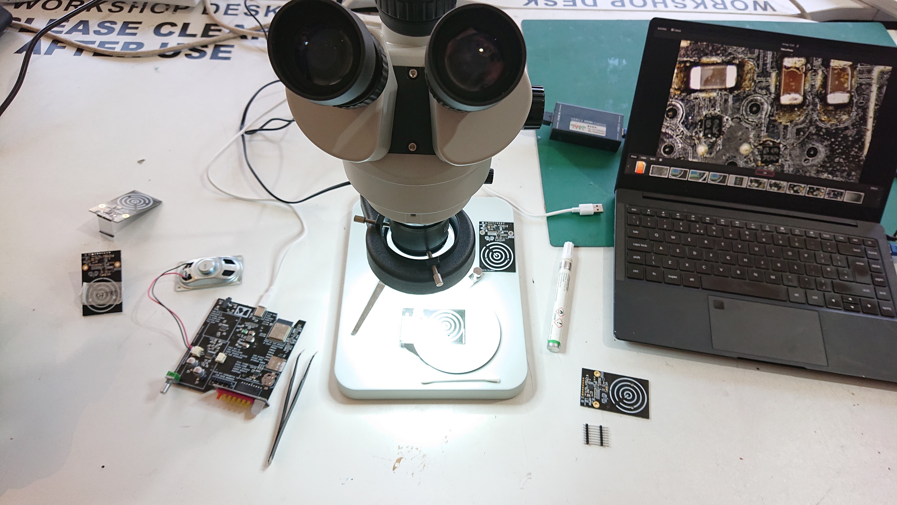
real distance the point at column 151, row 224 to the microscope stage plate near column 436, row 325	12 inches.
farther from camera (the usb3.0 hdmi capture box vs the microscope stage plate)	The usb3.0 hdmi capture box.
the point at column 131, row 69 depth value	28 inches.
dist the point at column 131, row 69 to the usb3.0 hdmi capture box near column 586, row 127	22 inches.
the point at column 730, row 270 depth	20 inches.
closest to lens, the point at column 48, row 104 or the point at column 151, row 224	The point at column 151, row 224.
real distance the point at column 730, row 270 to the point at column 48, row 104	30 inches.
